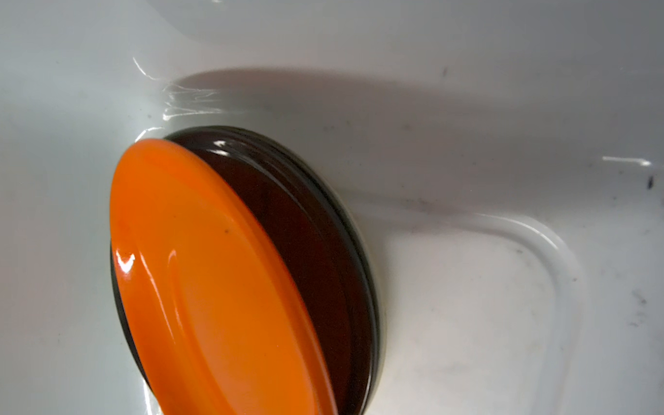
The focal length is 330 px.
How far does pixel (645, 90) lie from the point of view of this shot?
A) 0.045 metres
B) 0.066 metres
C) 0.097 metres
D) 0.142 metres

C

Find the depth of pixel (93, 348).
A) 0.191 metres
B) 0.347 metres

A

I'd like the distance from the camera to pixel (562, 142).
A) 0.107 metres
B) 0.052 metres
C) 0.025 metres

A

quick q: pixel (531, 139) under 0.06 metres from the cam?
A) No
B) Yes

A

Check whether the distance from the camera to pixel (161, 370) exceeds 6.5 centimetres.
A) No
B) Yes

B

